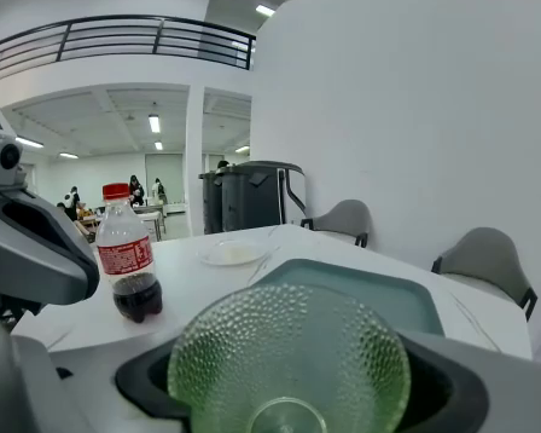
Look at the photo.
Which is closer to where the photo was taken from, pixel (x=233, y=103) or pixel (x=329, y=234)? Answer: Pixel (x=329, y=234).
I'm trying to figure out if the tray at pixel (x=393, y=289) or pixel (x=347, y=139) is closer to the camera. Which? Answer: The tray at pixel (x=393, y=289).
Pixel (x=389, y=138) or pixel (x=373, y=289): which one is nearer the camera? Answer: Pixel (x=373, y=289).
